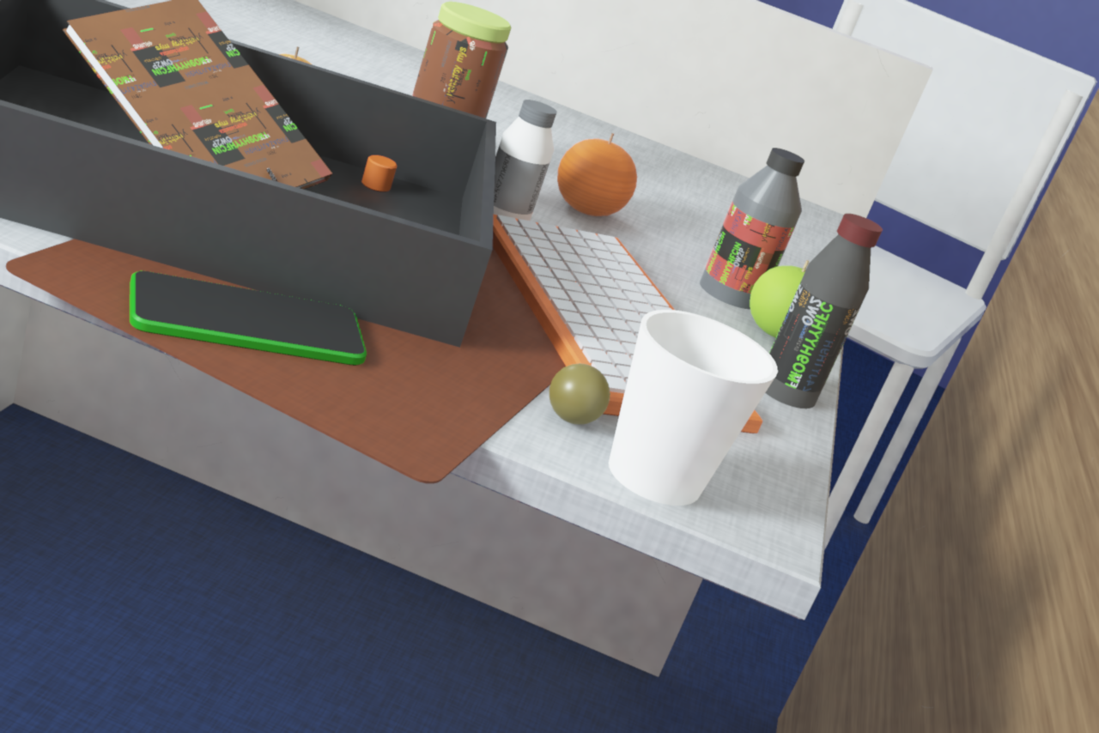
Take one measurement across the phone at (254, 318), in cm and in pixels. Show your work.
Physical size ≈ 14.5 cm
Endpoints: (130, 299), (361, 336)
Apparent size = √((361 - 130)² + (336 - 299)²) = 234 px
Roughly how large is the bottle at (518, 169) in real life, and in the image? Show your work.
Physical size ≈ 10.0 cm
Endpoints: (503, 215), (541, 102)
Apparent size = √((541 - 503)² + (215 - 102)²) = 119 px
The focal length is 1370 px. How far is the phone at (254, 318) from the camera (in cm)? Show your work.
Depth = focal length · physical size / apparent size = 1370 · 14.5 / 234 = 84.9 cm
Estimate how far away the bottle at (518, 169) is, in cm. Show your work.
Depth = focal length · physical size / apparent size = 1370 · 10.0 / 119 = 115.1 cm
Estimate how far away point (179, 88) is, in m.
1.014
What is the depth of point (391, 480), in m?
1.843
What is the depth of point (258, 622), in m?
1.693
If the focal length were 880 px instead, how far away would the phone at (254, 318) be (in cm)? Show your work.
Depth = focal length · physical size / apparent size = 880 · 14.5 / 234 = 54.5 cm
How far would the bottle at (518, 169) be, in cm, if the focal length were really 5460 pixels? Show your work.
Depth = focal length · physical size / apparent size = 5460 · 10.0 / 119 = 458.8 cm
